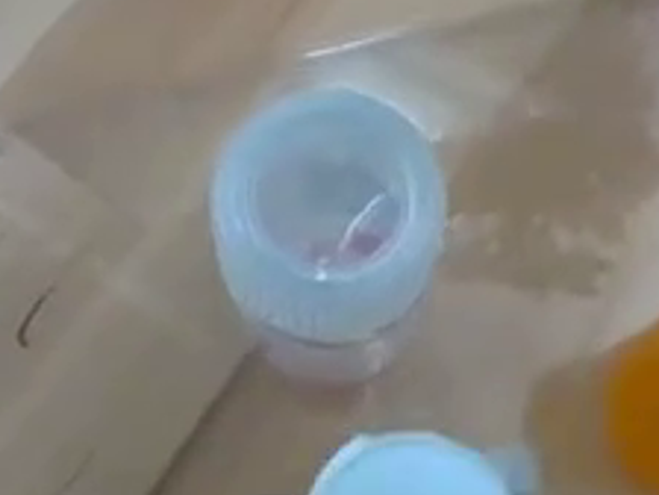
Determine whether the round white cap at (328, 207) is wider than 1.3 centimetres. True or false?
true
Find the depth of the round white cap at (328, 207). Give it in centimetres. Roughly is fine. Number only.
13
